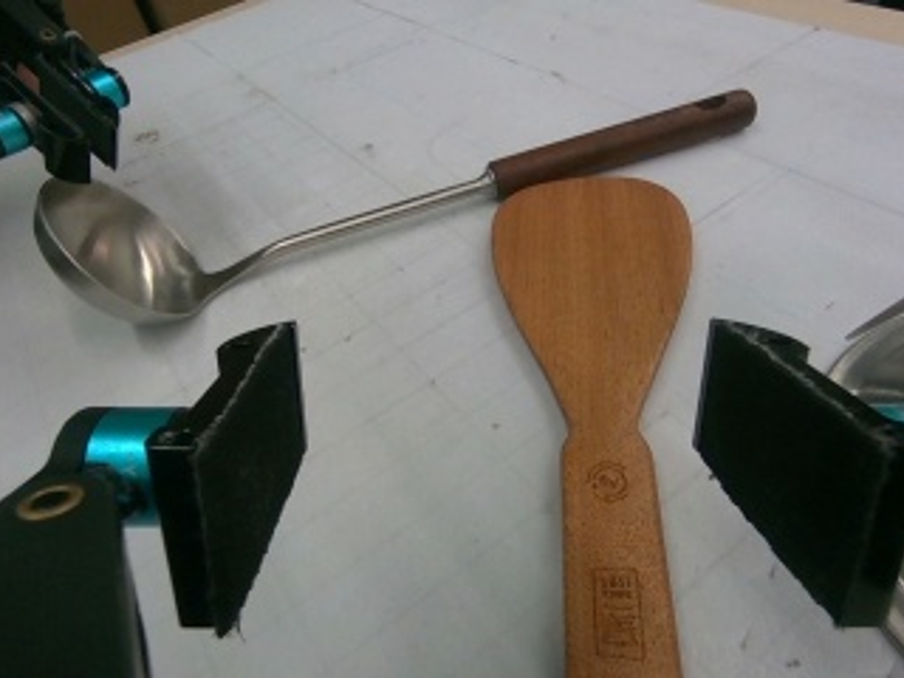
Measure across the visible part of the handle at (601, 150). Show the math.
True span ≈ 12.3 cm
Edges: (496, 181), (756, 105)
Span in the image = √((756 - 496)² + (181 - 105)²) = 271 px
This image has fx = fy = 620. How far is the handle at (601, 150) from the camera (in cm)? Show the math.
Depth = focal length · true span / span in the image = 620 · 12.3 / 271 = 28.1 cm
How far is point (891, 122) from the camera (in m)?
0.269
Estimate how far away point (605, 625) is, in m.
0.139
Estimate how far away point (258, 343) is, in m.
0.090
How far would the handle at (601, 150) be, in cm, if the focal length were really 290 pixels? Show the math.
Depth = focal length · true span / span in the image = 290 · 12.3 / 271 = 13.2 cm
